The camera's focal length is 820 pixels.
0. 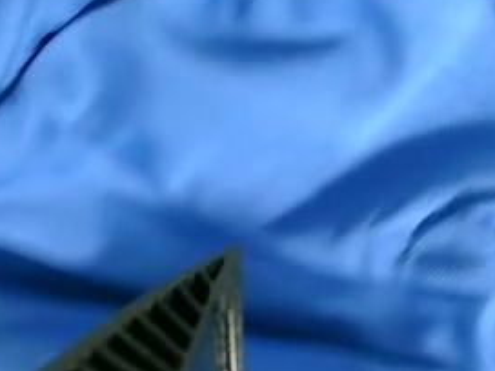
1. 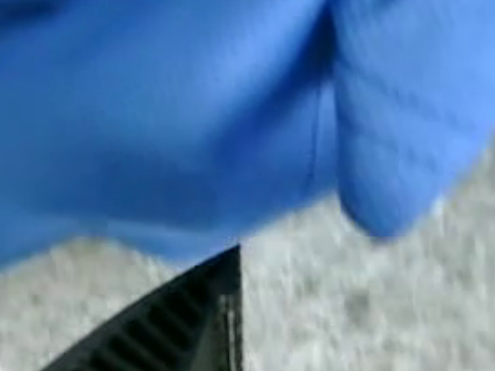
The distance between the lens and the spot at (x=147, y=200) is 12.5cm.
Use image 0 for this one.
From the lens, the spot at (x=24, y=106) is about 19.2cm away.
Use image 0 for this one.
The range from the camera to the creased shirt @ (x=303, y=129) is 19.6cm.
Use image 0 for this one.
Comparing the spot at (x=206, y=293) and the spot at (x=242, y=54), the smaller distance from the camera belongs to the spot at (x=206, y=293).
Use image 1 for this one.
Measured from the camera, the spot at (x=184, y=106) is 11.5cm away.
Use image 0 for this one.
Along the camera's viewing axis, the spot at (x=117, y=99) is 19.4cm out.
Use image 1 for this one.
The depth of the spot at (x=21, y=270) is 16.8cm.
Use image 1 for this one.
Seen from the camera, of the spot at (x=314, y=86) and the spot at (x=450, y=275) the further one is the spot at (x=450, y=275).
